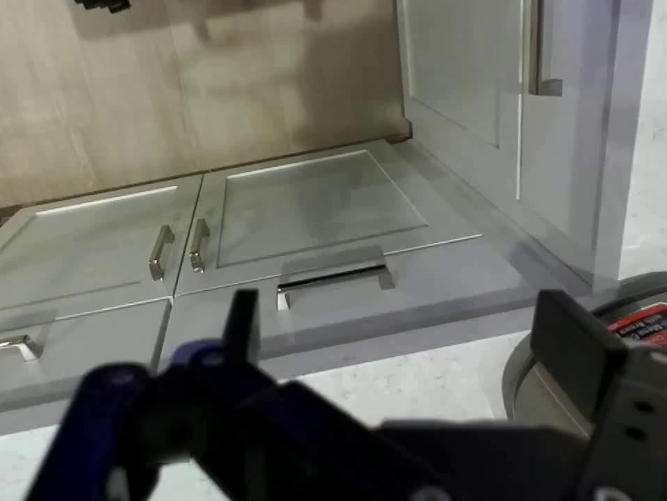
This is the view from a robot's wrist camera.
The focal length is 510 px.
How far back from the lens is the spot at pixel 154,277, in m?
0.730
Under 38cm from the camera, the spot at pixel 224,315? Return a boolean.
False
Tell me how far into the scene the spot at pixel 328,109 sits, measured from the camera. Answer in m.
1.251
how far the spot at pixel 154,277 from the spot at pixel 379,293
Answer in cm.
33.8
